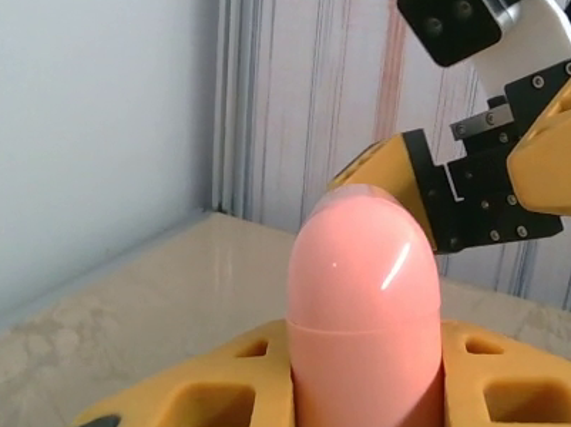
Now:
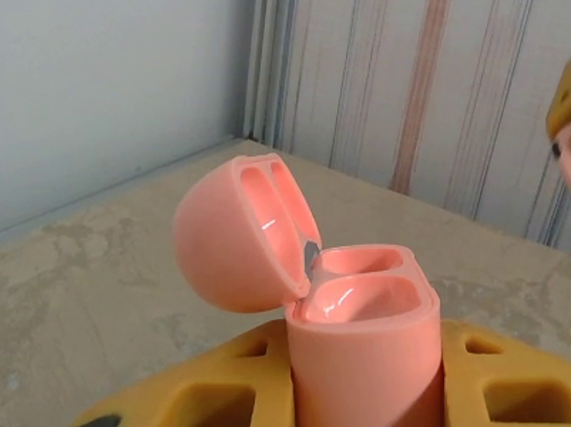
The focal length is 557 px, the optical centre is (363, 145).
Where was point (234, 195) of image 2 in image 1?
moved
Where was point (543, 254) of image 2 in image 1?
[513, 305]
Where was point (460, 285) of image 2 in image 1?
hidden
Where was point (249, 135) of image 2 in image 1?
[219, 208]
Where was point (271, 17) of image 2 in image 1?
[232, 92]
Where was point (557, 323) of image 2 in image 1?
hidden
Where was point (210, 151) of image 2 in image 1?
[179, 228]
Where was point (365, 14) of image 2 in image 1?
[323, 84]
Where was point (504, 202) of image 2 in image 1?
[473, 256]
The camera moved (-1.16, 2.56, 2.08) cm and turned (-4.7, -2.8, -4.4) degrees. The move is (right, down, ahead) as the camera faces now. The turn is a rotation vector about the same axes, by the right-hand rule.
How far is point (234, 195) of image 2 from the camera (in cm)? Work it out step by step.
In image 1: it moved, so can't triangulate
Estimated depth ≈ 6.9 cm
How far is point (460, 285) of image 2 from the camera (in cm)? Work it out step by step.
In image 1: hidden, so can't triangulate
Estimated depth ≈ 57.8 cm
